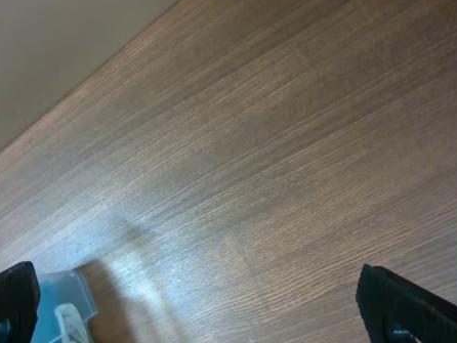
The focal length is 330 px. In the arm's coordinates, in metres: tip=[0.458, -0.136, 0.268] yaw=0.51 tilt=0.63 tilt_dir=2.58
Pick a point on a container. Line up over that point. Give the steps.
Container: pixel (66, 307)
Where the gripper would land: (293, 219)
Offset right in the image ~ -0.255 m
Offset up in the image ~ -0.107 m
Image right, in the arm's axes = (cos(yaw), sin(yaw)) = (cos(0.51), sin(0.51)) = (0.873, 0.488)
Image up, in the arm's axes = (-sin(yaw), cos(yaw)) = (-0.488, 0.873)
Move = offset right * image right + offset up * image up = -0.255 * (0.873, 0.488) + (-0.107) * (-0.488, 0.873) = (-0.170, -0.218) m
Goal = tip + move = (0.458, -0.136) + (-0.170, -0.218) = (0.288, -0.354) m
Length of the move = sqrt((-0.170)**2 + (-0.218)**2) = 0.276 m
Lined up already (within 0.02 m)? 0.276 >= 0.02, so no
